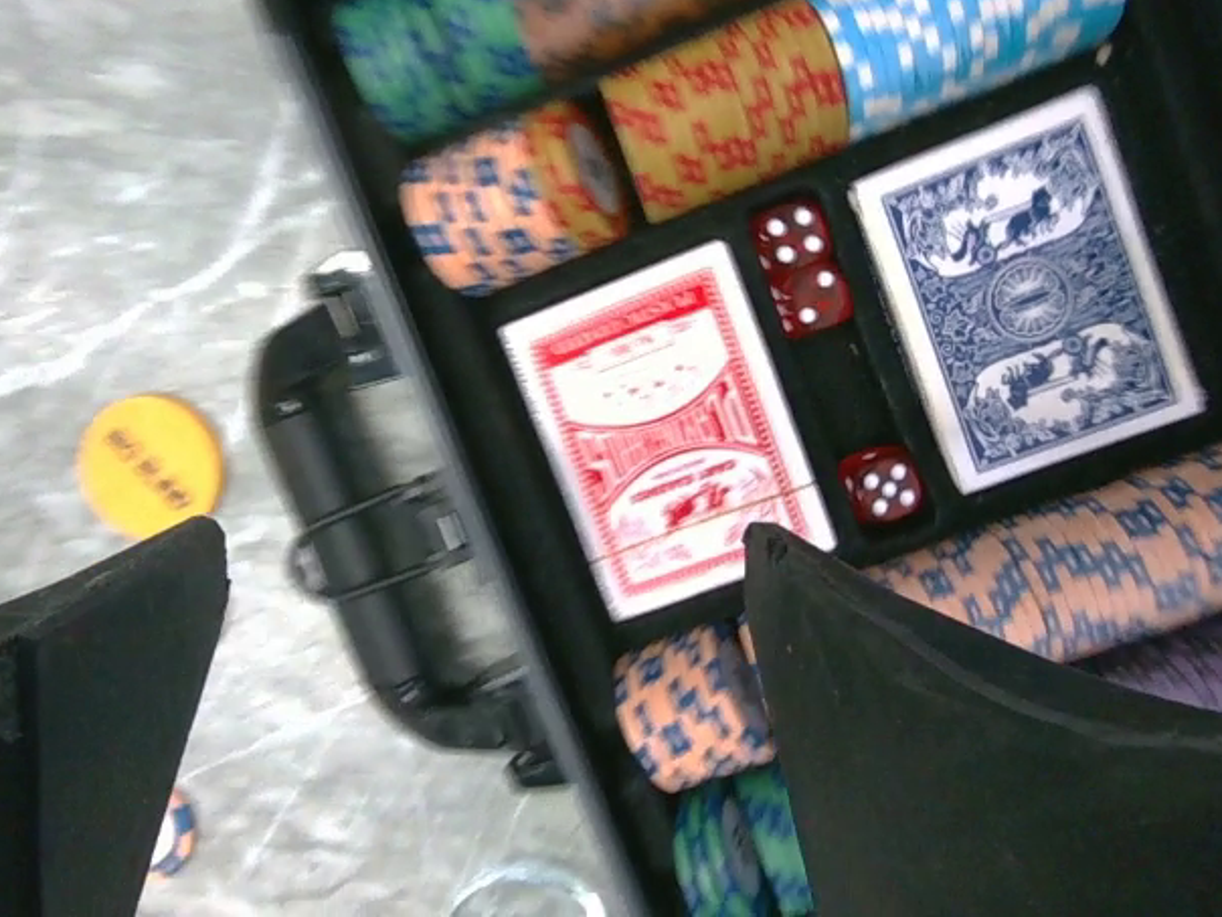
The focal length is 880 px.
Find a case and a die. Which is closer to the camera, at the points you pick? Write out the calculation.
Case: at (1220, 75), depth ≈ 20.2 cm
Die: at (881, 476), depth ≈ 24.3 cm
Compare the depths: 20.2 < 24.3
Closer to the camera: case
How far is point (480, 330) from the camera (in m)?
0.238
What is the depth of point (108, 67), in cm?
27.6
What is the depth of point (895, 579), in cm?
23.5
